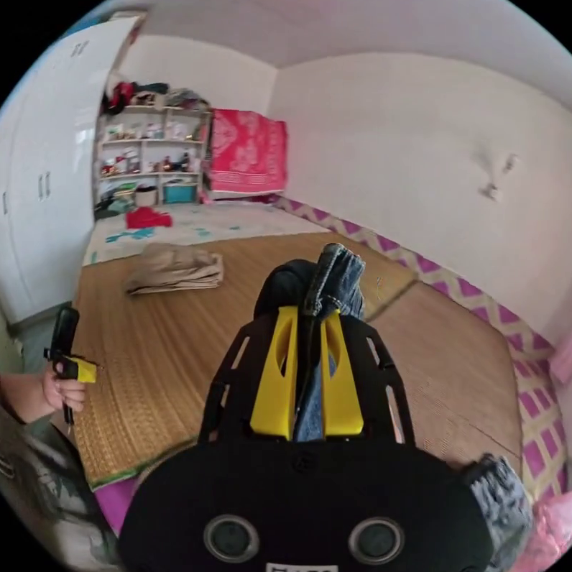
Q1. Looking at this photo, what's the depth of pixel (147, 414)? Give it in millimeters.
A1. 386

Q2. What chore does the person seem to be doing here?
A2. Folding clothes

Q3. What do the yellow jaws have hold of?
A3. A piece of dark blue denim clothing

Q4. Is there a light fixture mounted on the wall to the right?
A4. Yes, a small white fixture is mounted on the right-hand wall.

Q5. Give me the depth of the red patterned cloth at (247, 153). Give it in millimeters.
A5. 2450

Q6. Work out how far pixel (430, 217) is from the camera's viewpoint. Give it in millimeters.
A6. 1602

